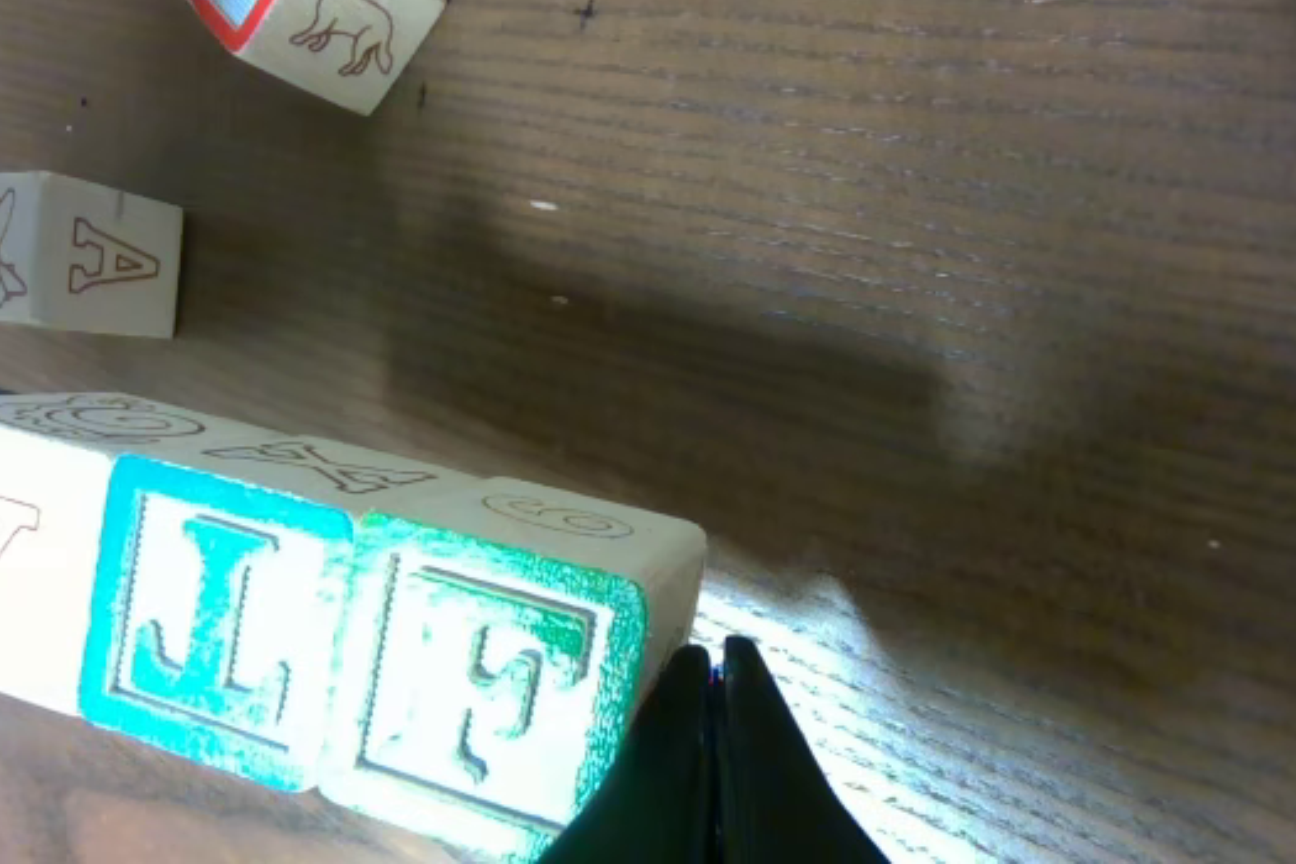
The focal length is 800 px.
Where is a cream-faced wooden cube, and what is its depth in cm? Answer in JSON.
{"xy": [65, 245], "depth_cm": 15.8}
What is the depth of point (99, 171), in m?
0.194
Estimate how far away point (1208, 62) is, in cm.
10.5
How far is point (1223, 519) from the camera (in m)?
0.103
